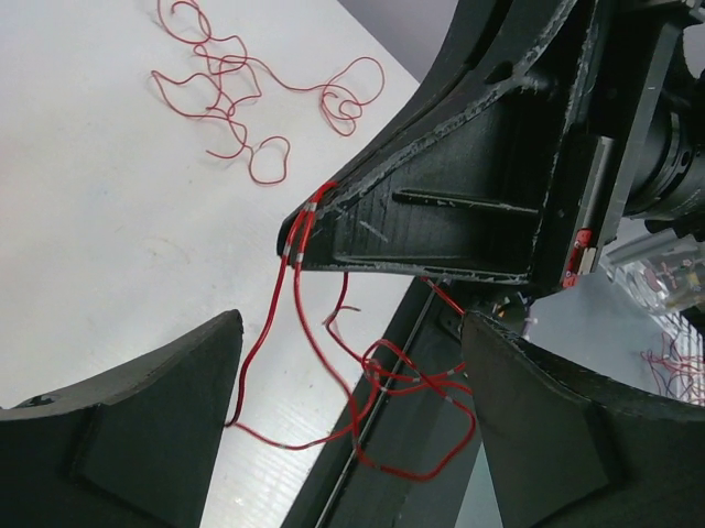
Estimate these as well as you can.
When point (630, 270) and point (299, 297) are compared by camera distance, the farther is point (630, 270).
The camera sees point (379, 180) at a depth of 13 cm.
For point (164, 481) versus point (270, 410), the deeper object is point (270, 410).
